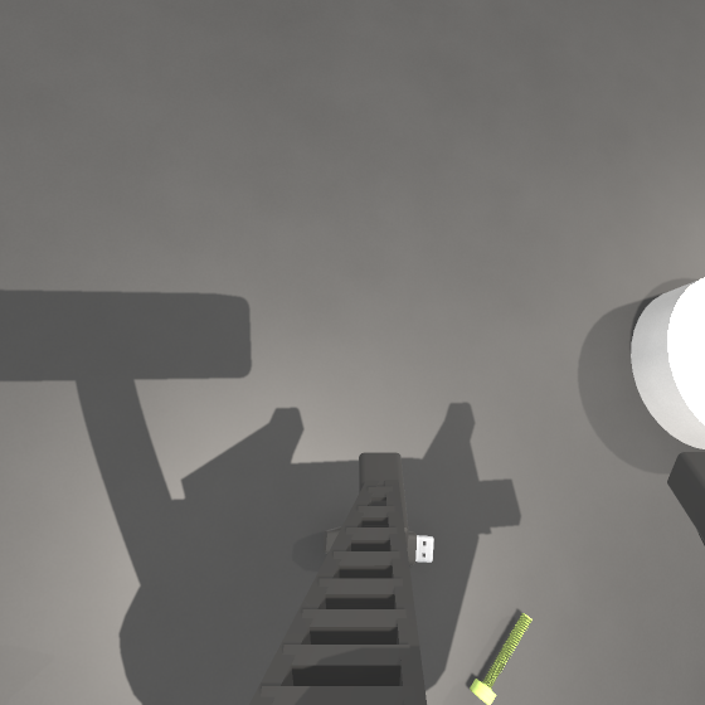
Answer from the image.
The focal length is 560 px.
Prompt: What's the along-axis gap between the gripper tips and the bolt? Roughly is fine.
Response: ~2cm

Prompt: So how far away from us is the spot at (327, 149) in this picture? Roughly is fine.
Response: ~21cm

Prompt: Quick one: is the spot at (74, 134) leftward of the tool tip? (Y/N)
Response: Y

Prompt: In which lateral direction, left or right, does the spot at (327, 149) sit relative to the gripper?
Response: left

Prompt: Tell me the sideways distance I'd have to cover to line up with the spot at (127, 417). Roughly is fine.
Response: left by 11cm

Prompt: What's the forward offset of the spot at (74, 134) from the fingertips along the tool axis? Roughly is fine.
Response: ~12cm

